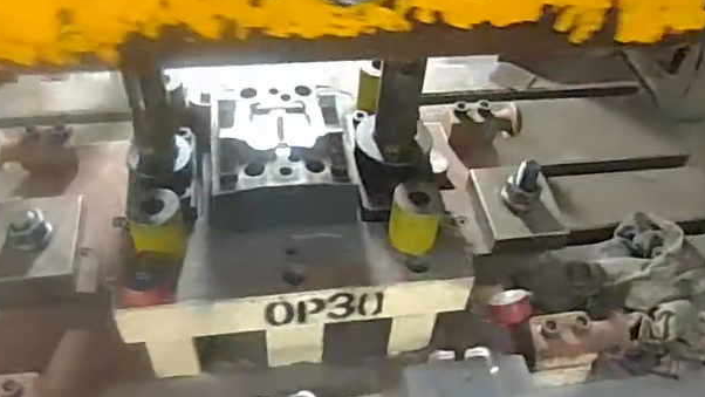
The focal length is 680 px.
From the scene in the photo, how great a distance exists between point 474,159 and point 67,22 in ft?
2.122

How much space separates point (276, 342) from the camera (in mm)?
586

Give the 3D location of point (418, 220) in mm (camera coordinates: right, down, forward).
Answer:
(56, 19, 566)

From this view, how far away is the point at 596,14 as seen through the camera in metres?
0.241

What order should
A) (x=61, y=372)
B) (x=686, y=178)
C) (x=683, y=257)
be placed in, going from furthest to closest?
(x=686, y=178), (x=683, y=257), (x=61, y=372)

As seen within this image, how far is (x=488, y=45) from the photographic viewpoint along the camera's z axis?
0.796 feet

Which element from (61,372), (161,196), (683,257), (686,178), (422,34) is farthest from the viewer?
(686,178)

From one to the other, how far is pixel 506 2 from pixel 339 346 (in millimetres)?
461

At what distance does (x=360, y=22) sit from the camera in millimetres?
227

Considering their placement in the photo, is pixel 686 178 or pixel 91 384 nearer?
pixel 91 384

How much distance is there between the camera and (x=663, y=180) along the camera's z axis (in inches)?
32.69

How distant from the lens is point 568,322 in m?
0.610

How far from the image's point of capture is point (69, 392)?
0.585 metres

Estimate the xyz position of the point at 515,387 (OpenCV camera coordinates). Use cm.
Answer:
(13.2, 15.2, 54.3)

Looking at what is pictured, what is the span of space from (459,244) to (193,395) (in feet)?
0.850

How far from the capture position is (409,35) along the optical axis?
235 millimetres

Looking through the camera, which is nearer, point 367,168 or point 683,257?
point 367,168

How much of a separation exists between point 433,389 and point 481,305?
0.470 ft

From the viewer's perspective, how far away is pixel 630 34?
24.8 centimetres

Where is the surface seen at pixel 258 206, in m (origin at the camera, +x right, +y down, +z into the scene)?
(-0.086, 0.008, 0.622)

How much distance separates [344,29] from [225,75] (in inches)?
17.23

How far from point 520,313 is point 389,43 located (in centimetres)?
45.1

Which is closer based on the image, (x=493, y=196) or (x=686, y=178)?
(x=493, y=196)
